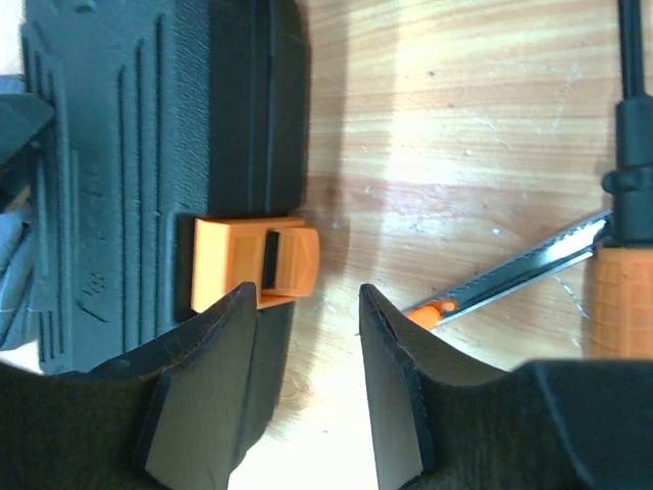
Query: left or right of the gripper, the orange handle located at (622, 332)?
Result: Going by the photo, right.
